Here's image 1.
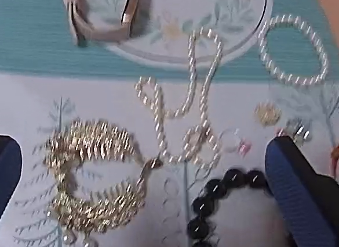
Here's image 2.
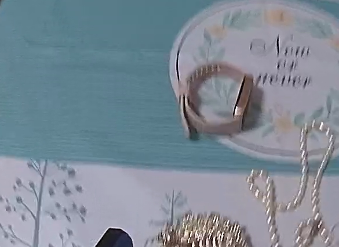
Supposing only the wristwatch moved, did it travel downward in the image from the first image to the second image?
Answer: yes
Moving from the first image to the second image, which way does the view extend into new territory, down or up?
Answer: up
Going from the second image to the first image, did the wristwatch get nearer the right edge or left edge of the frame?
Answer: left edge
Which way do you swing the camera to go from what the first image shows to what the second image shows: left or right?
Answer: left
